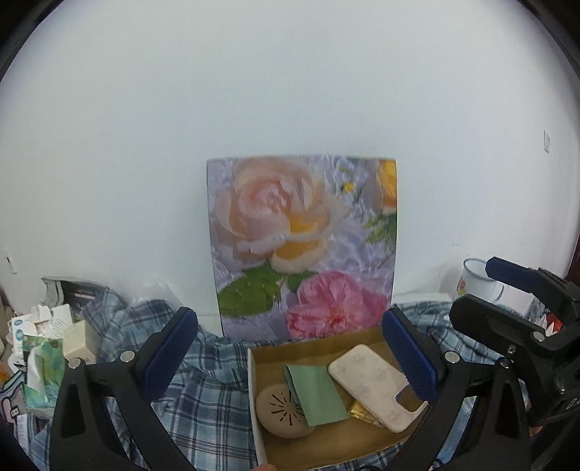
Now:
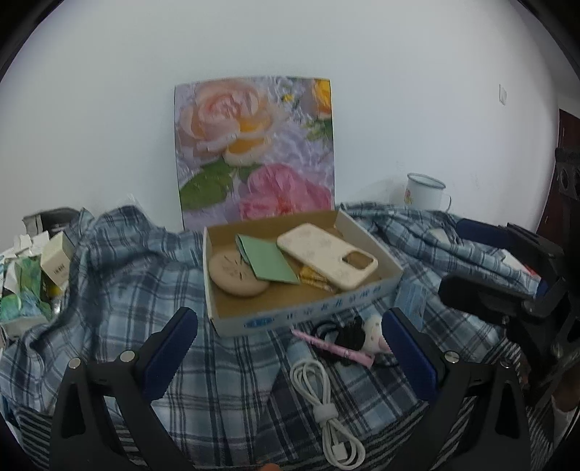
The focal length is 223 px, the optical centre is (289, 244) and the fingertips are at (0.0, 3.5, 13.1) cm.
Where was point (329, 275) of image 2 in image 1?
[381, 418]
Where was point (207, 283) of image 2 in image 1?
[254, 422]
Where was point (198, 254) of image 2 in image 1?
[241, 375]
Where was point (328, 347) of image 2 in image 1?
out of view
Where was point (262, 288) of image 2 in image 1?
[312, 429]
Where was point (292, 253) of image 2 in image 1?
[344, 385]
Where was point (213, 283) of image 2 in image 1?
[260, 425]
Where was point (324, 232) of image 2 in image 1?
[380, 359]
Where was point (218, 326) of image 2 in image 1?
out of view
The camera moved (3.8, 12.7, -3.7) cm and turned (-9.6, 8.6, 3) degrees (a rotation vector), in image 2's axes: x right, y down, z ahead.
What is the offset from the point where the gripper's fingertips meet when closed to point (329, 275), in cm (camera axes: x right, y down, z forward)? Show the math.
In image 1: (381, 418)
Lens distortion: too large to triangulate
Depth ≈ 26.8 cm
Right of the camera = (x − centre x) × depth ÷ focal length = (329 − 289) × 26.8 ÷ 223 = 4.8 cm
Down from the camera = (y − centre y) × depth ÷ focal length = (275 − 244) × 26.8 ÷ 223 = 3.7 cm
From the fingertips = (right, down, depth) − fingertips = (4.8, 3.7, 26.8) − (0.0, 3.5, 13.1) = (4.8, 0.2, 13.7) cm
Would closing now pinch that exact spot? no
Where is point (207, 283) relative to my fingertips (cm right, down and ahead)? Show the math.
In image 1: (254, 422)
Lens distortion: too large to triangulate
Depth ≈ 23.1 cm
Right of the camera ≈ -9.0 cm
Down from the camera ≈ 4.3 cm
From the fingertips = (right, down, depth) − fingertips = (-9.0, 4.3, 23.1) − (0.0, 3.5, 13.1) = (-9.0, 0.8, 10.0) cm
Would closing now pinch that exact spot? no
